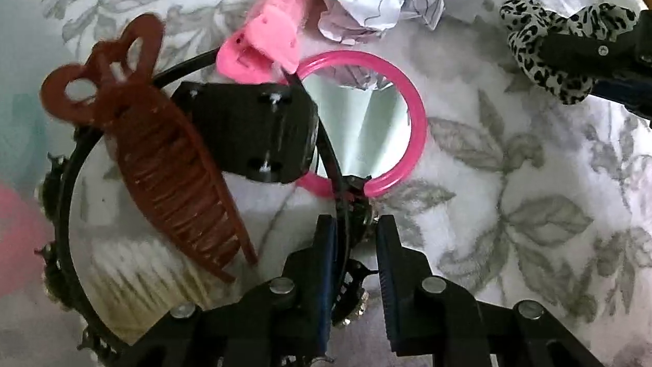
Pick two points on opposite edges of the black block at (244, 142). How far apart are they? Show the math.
Actual span ≈ 3.3 cm
Edges: (244, 177), (246, 84)
Apparent span = √((246 - 244)² + (177 - 84)²) = 93 px
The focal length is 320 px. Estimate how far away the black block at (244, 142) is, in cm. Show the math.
Depth = focal length · actual span / apparent span = 320 · 3.3 / 93 = 11.4 cm
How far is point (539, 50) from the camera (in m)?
0.137
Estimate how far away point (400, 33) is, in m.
0.163
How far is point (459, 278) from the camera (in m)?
0.122
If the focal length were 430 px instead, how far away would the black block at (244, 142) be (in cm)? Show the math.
Depth = focal length · actual span / apparent span = 430 · 3.3 / 93 = 15.3 cm
